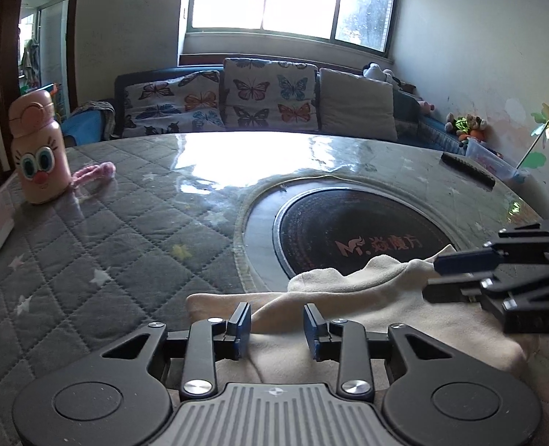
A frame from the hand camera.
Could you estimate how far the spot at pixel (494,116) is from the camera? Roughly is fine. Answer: Roughly 53 inches.
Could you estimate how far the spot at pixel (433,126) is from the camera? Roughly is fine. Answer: Roughly 70 inches.
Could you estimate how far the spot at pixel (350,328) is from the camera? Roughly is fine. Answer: Roughly 4 inches.
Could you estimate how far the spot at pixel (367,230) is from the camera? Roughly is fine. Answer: Roughly 12 inches.
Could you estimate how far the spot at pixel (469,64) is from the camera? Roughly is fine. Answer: Roughly 57 inches.
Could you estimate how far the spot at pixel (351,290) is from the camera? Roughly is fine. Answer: Roughly 8 inches.
